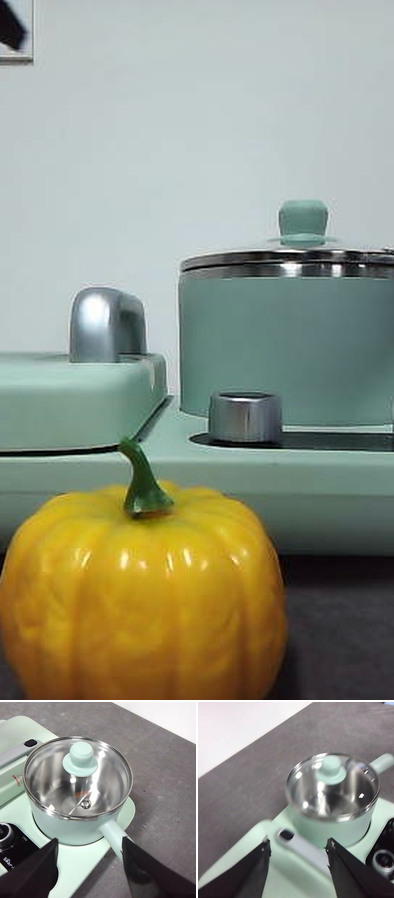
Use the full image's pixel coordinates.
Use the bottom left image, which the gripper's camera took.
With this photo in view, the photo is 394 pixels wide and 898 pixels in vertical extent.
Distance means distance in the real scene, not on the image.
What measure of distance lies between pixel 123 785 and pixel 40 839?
0.157m

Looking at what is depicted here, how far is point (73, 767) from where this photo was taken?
0.246 metres

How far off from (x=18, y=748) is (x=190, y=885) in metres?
0.309

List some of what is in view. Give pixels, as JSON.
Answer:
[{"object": "clear glass lid", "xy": [78, 777]}]

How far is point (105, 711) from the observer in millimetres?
657

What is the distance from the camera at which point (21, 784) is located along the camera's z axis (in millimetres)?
324

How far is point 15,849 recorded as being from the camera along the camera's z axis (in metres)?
0.275

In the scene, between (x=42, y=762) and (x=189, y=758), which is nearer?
(x=42, y=762)

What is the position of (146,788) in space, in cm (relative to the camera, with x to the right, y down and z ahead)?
(12.1, -2.8, 46.8)

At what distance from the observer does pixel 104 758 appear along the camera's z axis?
1.011 ft

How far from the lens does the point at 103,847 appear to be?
0.301 metres

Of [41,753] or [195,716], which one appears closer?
[41,753]

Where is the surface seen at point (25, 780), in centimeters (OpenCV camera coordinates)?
(-10.1, -2.7, 25.3)

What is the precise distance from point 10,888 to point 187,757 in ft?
1.975

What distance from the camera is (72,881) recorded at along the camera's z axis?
0.864 ft

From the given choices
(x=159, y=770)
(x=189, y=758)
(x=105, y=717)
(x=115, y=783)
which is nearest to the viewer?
(x=115, y=783)

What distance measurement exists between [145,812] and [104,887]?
188mm

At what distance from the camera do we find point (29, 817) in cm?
31.1
